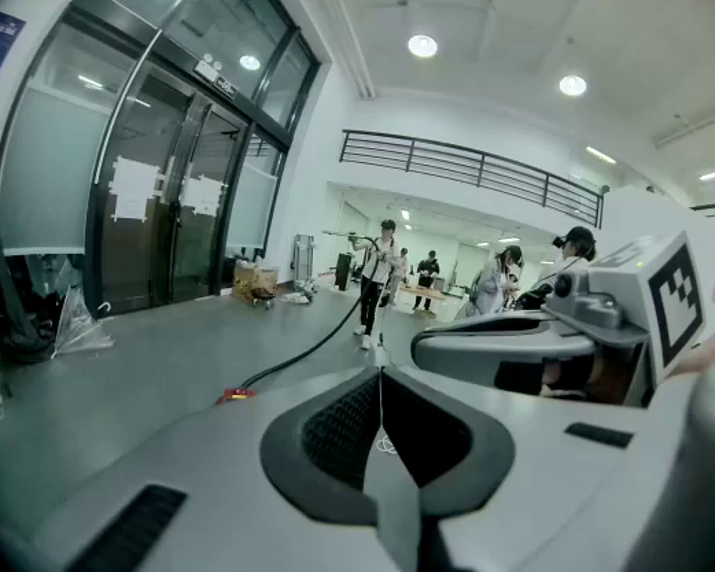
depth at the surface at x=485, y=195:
3540 millimeters
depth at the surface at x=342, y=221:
5638 millimeters
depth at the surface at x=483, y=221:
4215 millimeters
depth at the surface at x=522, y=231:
3939 millimeters
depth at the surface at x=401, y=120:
3709 millimeters
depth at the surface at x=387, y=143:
3840 millimeters
